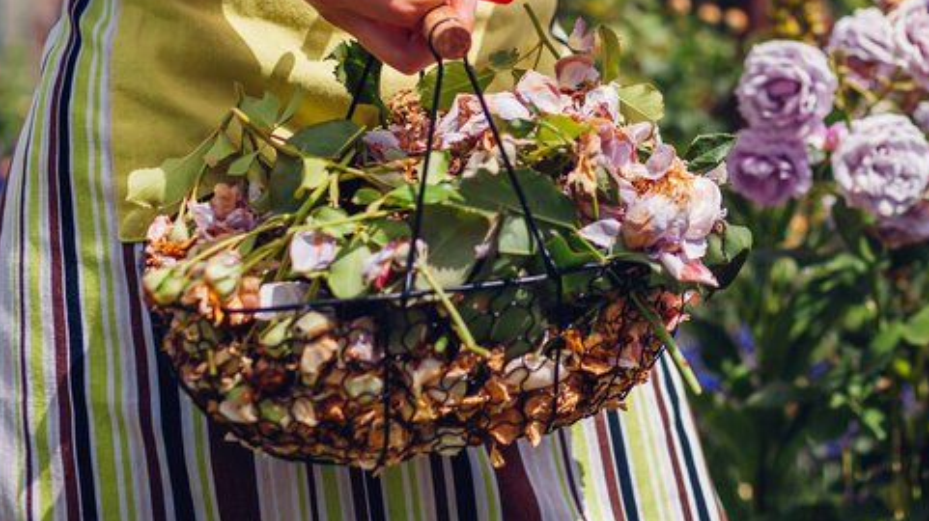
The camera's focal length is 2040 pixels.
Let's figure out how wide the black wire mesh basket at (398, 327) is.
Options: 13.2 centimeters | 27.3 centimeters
27.3 centimeters
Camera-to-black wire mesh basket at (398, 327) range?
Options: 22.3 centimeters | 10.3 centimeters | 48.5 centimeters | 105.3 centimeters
105.3 centimeters
